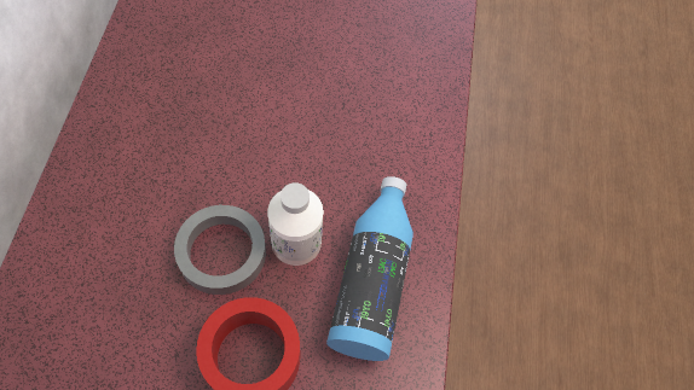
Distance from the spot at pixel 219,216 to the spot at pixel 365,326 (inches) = 8.9 in
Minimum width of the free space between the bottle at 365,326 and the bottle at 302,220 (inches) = 1.4 in
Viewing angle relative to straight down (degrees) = 28 degrees
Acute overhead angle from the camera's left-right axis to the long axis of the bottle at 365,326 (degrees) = 77 degrees
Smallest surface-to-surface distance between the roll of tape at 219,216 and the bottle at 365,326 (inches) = 3.8 in
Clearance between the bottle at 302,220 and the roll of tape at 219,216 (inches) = 0.3 in
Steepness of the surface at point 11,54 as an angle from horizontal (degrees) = 90 degrees
